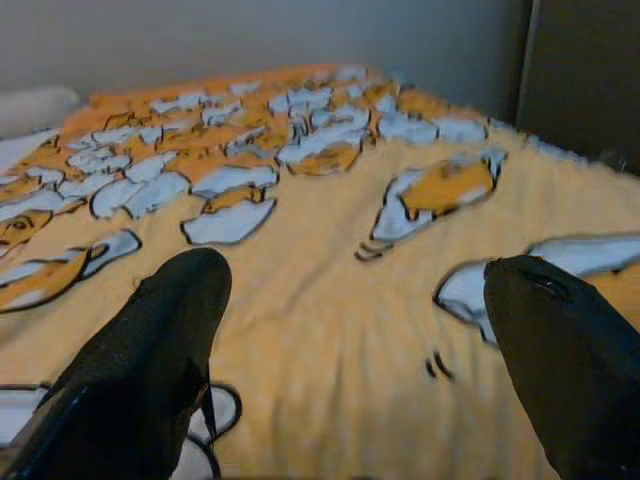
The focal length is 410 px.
pixel (454, 332) or pixel (268, 186) farther away ... Pixel (268, 186)
front-most of pixel (449, 275), pixel (542, 368) ... Pixel (542, 368)
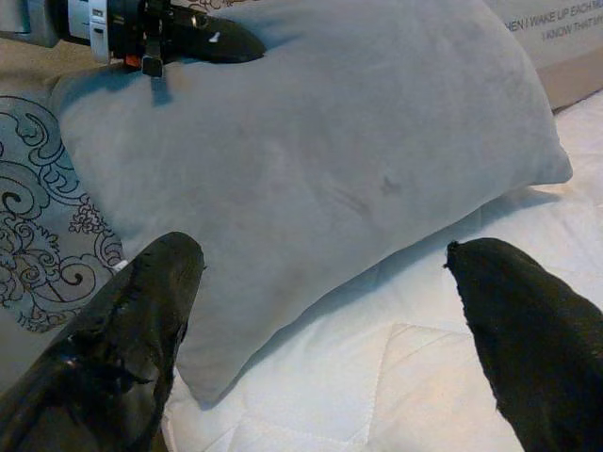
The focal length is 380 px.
front-most of pixel (313, 372), pixel (538, 137) ... Pixel (313, 372)
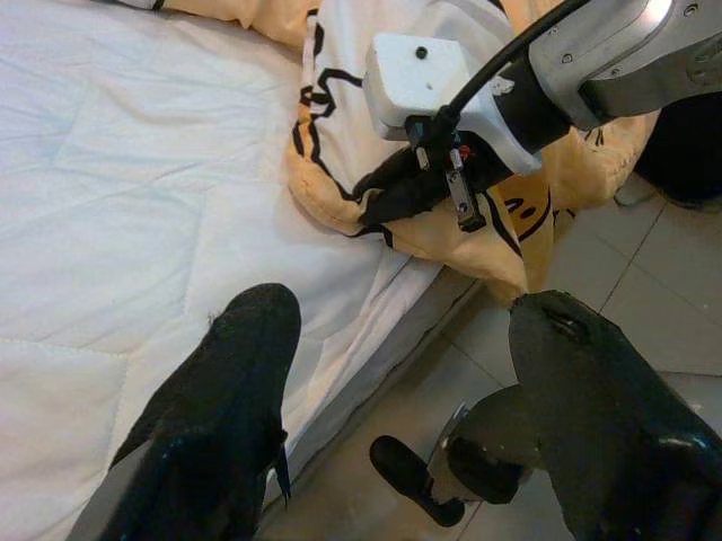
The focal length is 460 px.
front-most of pixel (46, 70), pixel (679, 71) ... Pixel (679, 71)
